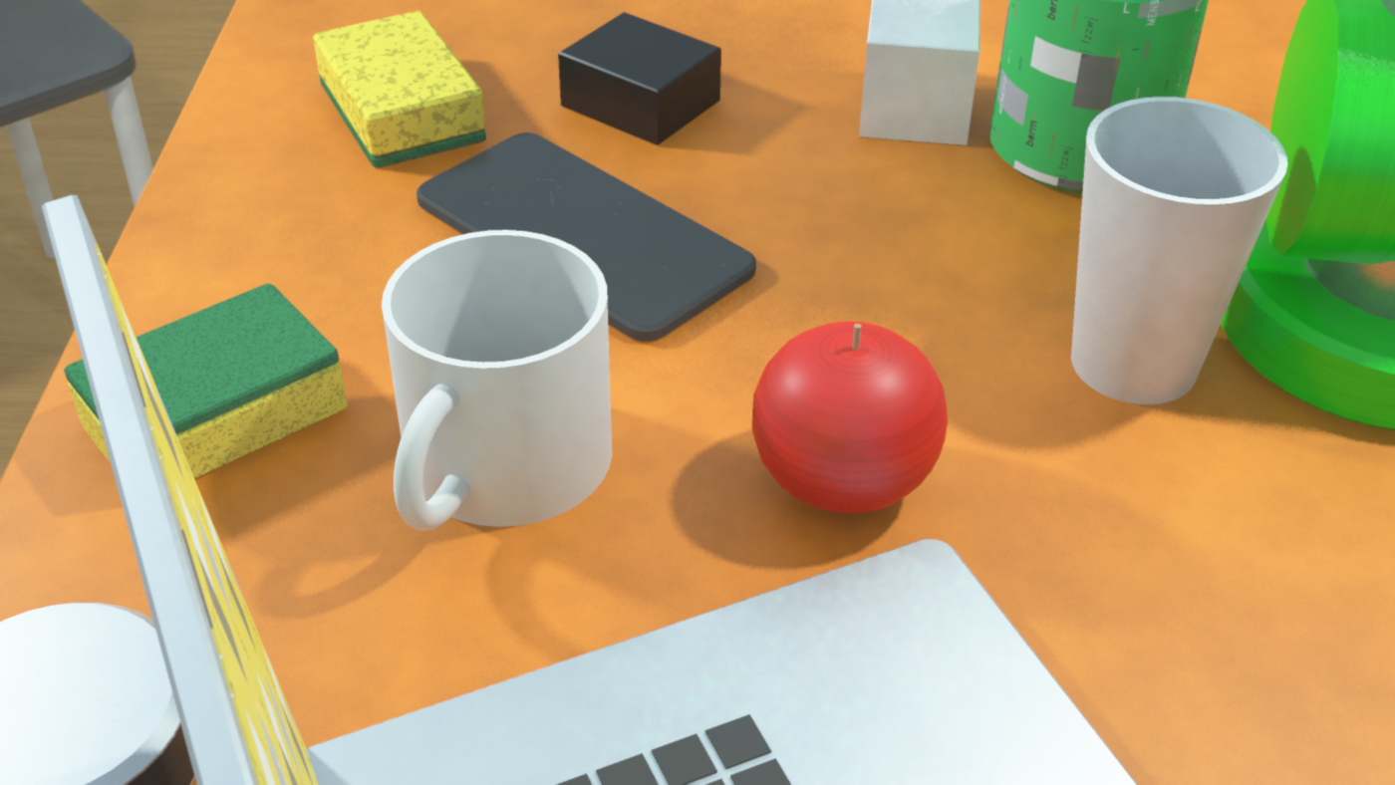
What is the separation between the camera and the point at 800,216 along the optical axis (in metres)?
0.769

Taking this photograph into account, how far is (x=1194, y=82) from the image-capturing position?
2.841 ft

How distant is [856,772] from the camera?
51.9 centimetres

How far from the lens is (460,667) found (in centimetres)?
56.5

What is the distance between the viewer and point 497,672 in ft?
1.847

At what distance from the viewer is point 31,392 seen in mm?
1947

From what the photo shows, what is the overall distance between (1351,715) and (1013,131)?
0.334m

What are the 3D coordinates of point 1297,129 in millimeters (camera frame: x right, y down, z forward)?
(239, -105, 652)

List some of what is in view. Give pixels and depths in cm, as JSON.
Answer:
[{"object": "cup", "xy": [1165, 243], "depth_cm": 60.9}, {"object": "sponge", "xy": [400, 89], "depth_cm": 79.5}]

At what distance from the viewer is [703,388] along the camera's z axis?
0.676 meters

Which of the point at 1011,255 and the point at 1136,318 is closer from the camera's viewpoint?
the point at 1136,318

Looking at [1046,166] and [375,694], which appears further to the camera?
[1046,166]

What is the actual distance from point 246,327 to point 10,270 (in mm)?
1641

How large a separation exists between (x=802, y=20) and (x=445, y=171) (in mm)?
244

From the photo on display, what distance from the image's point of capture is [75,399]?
2.100ft

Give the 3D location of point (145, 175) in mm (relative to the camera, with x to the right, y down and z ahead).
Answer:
(-580, -228, 1726)

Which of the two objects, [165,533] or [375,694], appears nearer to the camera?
[165,533]

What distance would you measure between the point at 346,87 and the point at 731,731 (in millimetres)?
415
